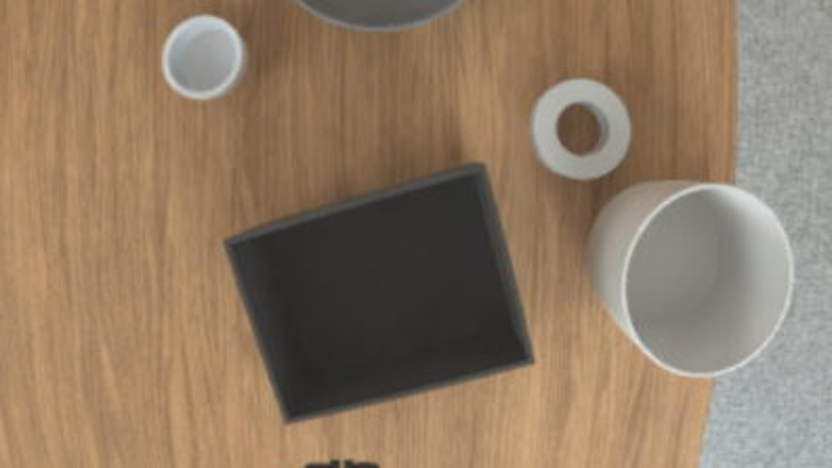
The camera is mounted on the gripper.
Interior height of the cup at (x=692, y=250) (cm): 8.4 cm
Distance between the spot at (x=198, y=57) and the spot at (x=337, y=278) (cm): 16.2 cm
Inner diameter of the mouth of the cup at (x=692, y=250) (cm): 9.5 cm
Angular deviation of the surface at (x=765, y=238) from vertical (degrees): 1°
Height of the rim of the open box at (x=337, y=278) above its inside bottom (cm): 6.9 cm
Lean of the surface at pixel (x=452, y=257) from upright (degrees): 90°
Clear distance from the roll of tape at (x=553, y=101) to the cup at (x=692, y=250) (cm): 1.7 cm
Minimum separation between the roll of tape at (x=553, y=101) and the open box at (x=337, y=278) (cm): 3.6 cm
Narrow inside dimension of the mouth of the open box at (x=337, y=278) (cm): 9.9 cm
